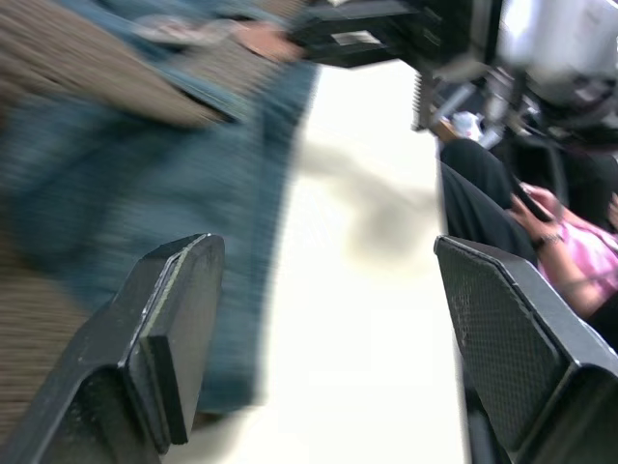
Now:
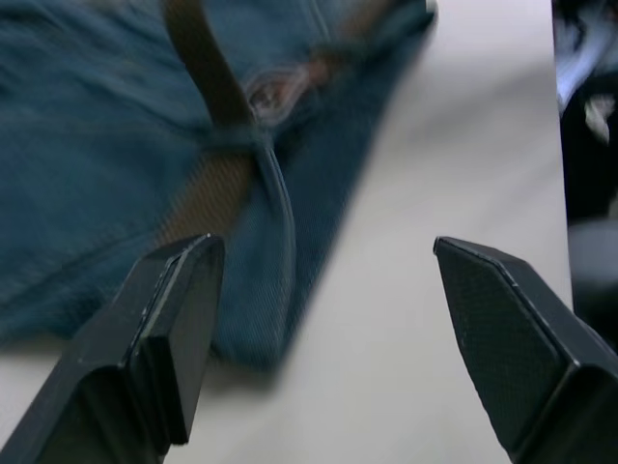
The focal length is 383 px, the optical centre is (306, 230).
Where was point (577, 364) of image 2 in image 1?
on the gripper
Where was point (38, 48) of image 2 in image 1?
out of view
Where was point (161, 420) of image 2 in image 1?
on the gripper
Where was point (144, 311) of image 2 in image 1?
on the gripper
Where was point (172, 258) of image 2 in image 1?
on the gripper
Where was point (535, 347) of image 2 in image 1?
on the gripper
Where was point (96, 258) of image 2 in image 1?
out of view
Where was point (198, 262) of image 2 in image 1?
on the gripper
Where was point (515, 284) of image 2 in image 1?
on the gripper
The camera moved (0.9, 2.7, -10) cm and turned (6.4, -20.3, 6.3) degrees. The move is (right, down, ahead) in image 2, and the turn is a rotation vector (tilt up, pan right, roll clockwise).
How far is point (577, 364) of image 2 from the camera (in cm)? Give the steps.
Same point in image 1: it moves with the camera, so can't triangulate
Estimated depth ≈ 5.3 cm
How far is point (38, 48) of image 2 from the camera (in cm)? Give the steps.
Same point in image 1: out of view, so can't triangulate
Estimated depth ≈ 31.1 cm
